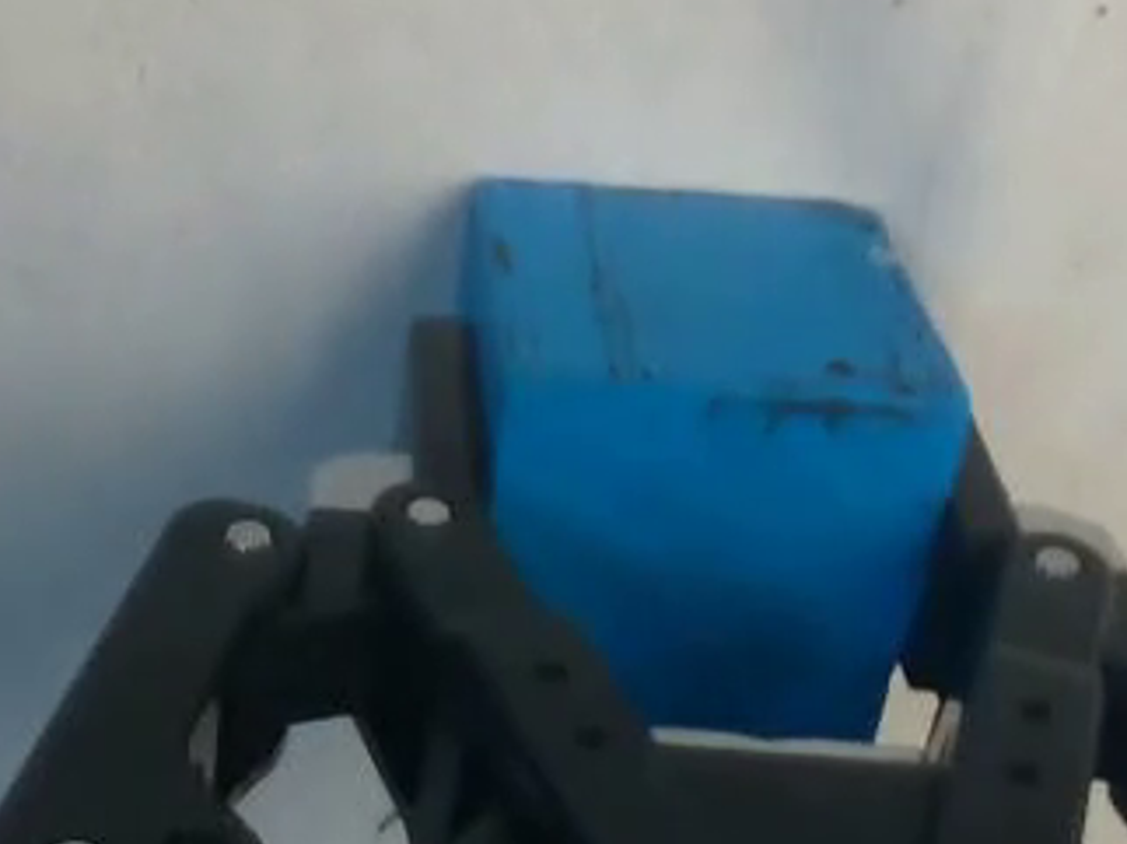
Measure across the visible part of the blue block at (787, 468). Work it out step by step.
Real span ~ 4.7 cm
Opposite edges: (495, 449), (953, 479)
Span in the image = sqrt((953 - 495)**2 + (479 - 449)**2) = 459 px
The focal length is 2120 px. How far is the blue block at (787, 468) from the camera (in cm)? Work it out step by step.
Distance from the camera = focal length * real span / span in the image = 2120 * 4.7 / 459 = 21.7 cm
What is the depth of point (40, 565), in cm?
28.4
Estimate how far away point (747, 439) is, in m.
0.22
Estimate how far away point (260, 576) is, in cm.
19.0
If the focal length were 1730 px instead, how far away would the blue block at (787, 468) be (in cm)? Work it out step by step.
Distance from the camera = focal length * real span / span in the image = 1730 * 4.7 / 459 = 17.7 cm
